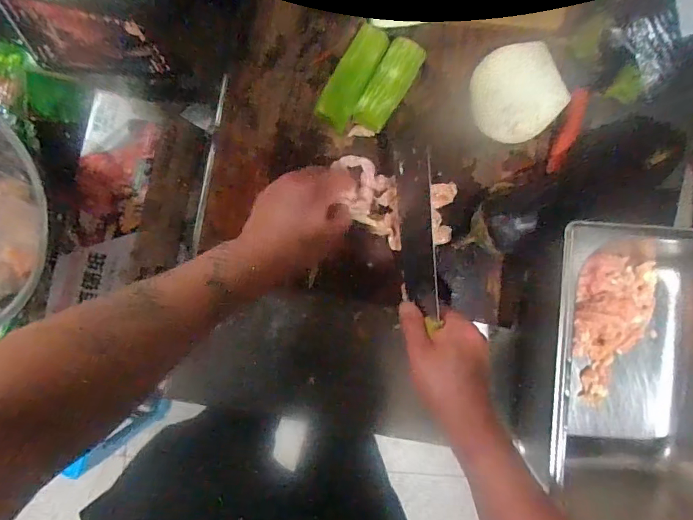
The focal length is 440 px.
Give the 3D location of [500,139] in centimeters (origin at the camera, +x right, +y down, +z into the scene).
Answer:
(17.5, -13.7, 49.7)

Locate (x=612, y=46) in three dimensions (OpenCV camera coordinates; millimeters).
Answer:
(296, -237, 484)

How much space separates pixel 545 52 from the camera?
499 millimetres

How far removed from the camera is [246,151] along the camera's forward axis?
0.498 m

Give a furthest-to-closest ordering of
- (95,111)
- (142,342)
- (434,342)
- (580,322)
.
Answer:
(580,322) > (95,111) > (434,342) > (142,342)

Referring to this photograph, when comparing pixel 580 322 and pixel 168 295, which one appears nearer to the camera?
pixel 168 295

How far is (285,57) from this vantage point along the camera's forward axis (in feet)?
1.631

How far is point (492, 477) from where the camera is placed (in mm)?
359

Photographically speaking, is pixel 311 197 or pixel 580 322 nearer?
pixel 311 197

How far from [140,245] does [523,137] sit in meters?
0.448

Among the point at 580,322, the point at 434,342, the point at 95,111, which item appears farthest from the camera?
the point at 580,322

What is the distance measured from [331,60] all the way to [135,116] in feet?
0.729

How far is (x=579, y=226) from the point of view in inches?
15.93

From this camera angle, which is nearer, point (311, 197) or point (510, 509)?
point (510, 509)

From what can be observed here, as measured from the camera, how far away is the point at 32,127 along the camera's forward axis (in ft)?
1.468

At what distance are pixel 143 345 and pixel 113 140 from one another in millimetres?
246

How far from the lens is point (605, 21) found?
47.5 centimetres

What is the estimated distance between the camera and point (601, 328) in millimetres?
524

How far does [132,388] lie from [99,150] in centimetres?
26.9

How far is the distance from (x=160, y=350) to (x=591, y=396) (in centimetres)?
51.7

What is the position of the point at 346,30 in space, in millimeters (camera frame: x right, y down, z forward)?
(0, -258, 492)

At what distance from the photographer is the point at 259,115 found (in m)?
0.496

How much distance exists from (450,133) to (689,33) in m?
0.269
